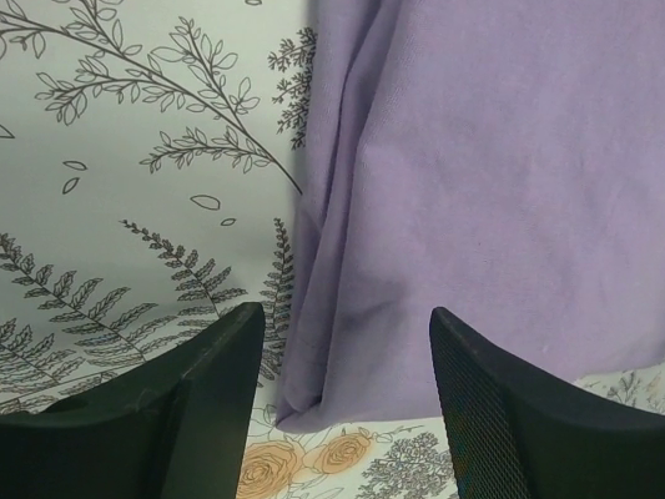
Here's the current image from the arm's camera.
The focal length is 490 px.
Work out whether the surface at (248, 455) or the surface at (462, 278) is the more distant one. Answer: the surface at (248, 455)
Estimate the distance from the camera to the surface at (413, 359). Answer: ~16.5 cm
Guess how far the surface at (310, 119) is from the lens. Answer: ~13.9 cm
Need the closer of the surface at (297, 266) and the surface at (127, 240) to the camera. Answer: the surface at (127, 240)
